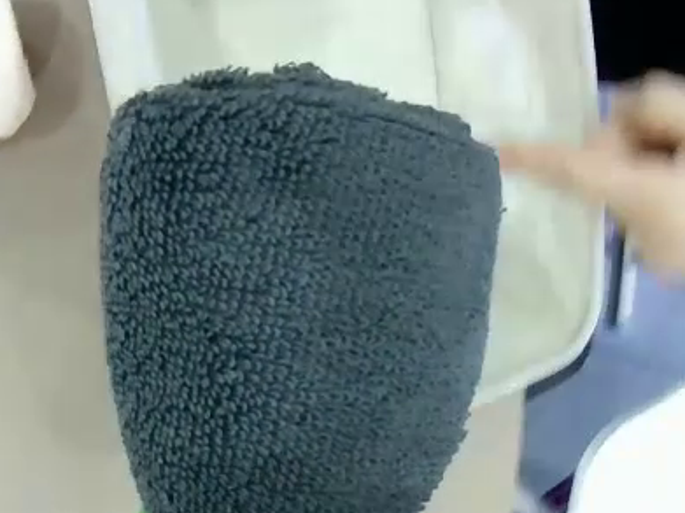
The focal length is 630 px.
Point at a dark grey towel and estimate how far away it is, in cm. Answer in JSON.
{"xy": [302, 338], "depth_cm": 9.1}
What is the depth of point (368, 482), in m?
0.101
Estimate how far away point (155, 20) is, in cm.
30.9
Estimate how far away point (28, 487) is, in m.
0.384
